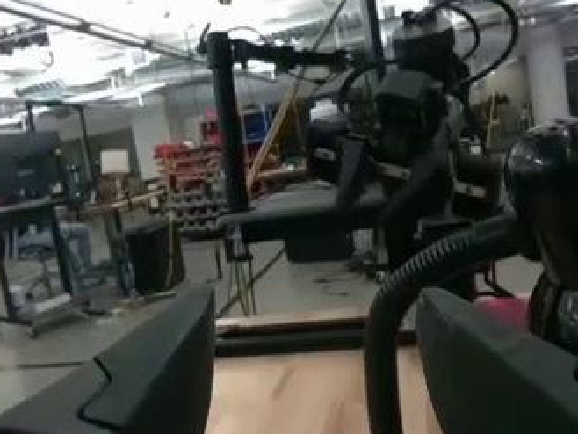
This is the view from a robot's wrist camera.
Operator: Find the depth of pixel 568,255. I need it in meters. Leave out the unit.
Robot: 0.33
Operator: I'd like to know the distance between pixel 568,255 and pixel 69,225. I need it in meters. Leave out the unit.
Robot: 3.98
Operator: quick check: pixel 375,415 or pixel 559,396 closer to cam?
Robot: pixel 559,396
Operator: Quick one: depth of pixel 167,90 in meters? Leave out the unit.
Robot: 4.84
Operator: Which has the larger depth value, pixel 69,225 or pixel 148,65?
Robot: pixel 148,65
